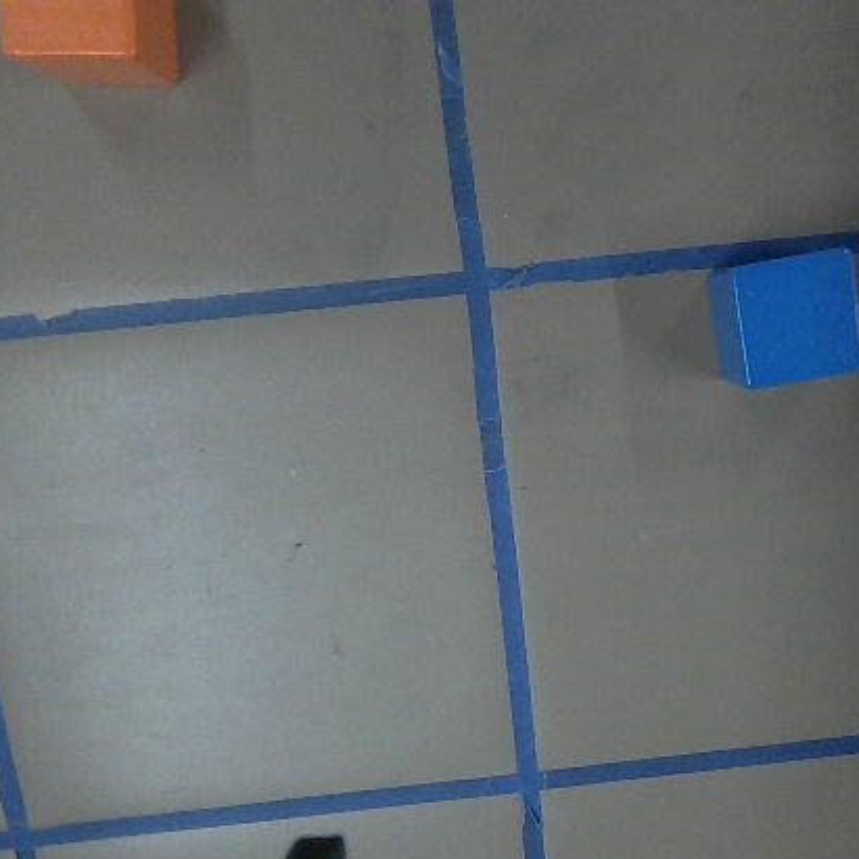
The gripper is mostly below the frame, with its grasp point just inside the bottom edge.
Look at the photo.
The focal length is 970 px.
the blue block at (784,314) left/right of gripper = right
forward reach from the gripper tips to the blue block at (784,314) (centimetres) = 23.9
